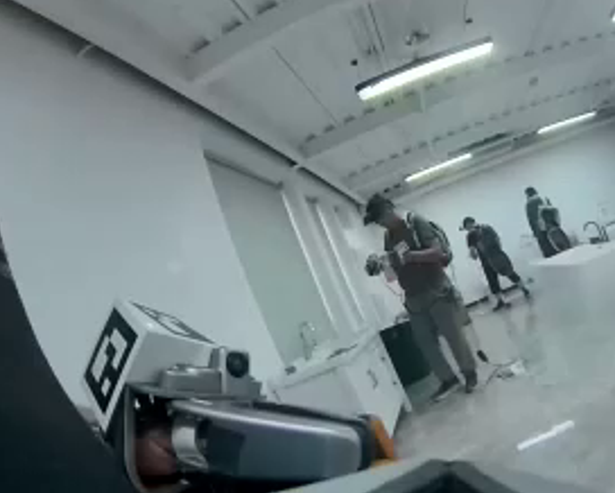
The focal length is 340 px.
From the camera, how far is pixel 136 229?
5.631ft

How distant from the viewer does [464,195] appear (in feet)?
14.137

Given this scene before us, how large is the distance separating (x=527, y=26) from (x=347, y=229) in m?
3.323

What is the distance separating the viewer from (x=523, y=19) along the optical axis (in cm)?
249.2

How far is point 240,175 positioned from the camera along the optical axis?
10.937 ft

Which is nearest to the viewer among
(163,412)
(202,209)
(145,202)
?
(163,412)

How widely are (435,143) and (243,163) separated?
262.3 cm

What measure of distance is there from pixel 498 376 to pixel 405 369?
3.051 feet

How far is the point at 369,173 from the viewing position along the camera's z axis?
4748mm

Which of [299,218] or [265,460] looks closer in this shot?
[265,460]

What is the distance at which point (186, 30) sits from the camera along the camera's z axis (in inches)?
82.84

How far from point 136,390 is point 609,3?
171.74 inches

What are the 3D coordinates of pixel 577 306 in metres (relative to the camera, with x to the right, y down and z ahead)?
(2.565, 0.549, 2.558)

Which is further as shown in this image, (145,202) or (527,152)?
(527,152)

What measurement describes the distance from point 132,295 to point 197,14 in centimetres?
163.0

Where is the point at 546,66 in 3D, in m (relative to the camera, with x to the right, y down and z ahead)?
(2.496, -2.204, 3.072)

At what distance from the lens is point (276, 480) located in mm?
150

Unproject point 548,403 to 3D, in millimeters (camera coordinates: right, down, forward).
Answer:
(1370, 948, 1536)

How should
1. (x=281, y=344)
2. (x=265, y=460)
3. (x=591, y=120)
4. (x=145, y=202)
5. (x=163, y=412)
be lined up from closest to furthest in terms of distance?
1. (x=265, y=460)
2. (x=163, y=412)
3. (x=145, y=202)
4. (x=281, y=344)
5. (x=591, y=120)

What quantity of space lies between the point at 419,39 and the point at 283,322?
2.349 m

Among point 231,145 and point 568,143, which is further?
point 568,143

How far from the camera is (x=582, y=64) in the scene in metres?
3.205

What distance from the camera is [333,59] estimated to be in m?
2.778
